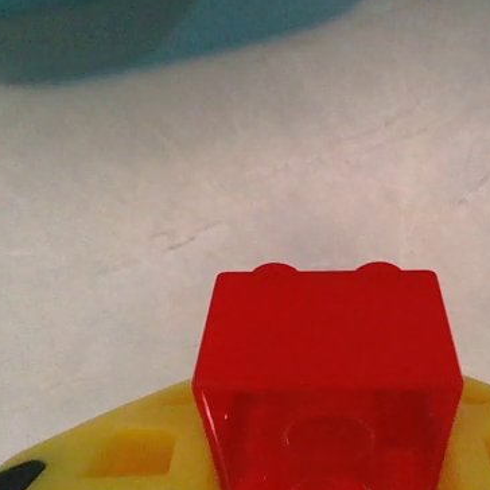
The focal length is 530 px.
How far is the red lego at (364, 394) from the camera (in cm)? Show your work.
Actual size ≈ 3.2 cm
Opposite edges: (194, 394), (461, 394)
Size in pixels = 461 - 194 = 267 px
Depth = focal length · actual size / size in pixels = 530 · 3.2 / 267 = 6.4 cm
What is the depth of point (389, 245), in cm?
15.2
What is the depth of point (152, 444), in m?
0.070
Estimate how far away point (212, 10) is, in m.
0.118
